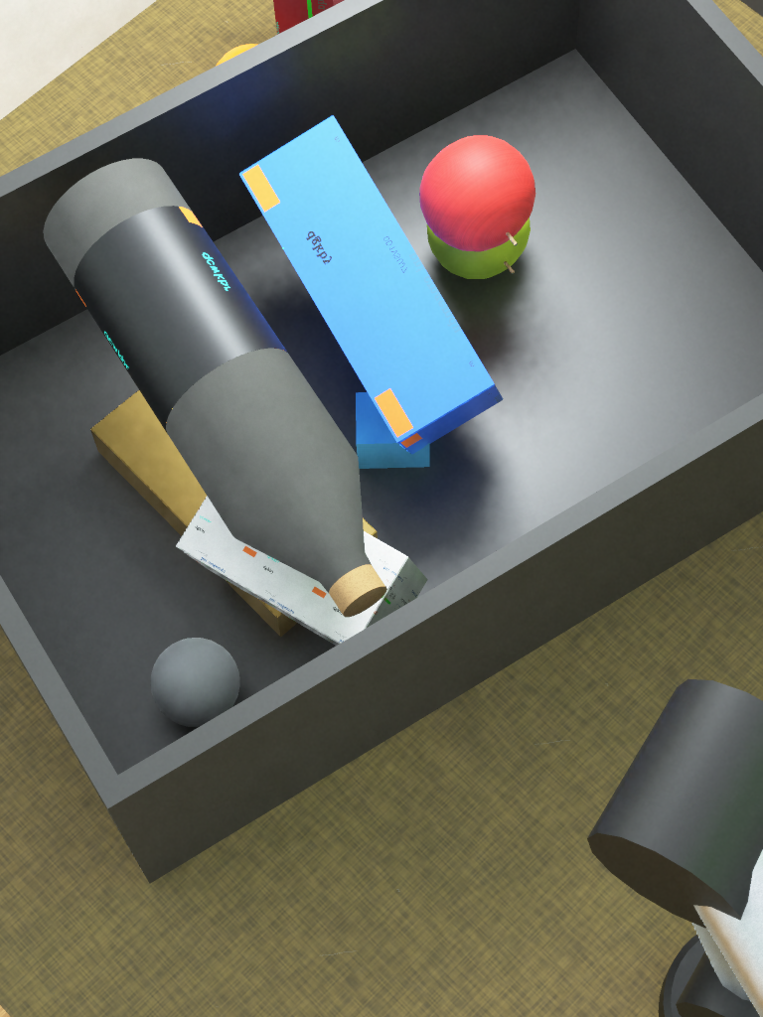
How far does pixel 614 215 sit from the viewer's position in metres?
1.391

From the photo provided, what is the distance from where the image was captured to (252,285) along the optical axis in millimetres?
1374

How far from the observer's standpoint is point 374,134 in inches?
54.89

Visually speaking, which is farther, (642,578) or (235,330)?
(642,578)

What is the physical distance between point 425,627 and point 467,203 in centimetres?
30.2

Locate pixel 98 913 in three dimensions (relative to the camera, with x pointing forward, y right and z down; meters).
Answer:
(1.190, -0.176, 0.252)

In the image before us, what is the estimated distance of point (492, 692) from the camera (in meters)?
1.244

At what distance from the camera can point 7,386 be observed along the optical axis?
134.4 cm

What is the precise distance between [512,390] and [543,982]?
1.335 ft

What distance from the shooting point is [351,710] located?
114.2 cm

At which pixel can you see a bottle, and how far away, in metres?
(216, 374), 1.118 metres

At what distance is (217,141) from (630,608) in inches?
16.47

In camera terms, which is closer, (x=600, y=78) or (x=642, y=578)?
(x=642, y=578)

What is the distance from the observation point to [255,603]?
4.098 ft

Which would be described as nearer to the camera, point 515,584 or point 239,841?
point 515,584

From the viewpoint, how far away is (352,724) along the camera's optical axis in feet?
3.822

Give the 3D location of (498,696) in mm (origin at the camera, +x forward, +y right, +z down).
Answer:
(1243, 76, 122)

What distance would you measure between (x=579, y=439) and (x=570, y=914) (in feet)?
1.073
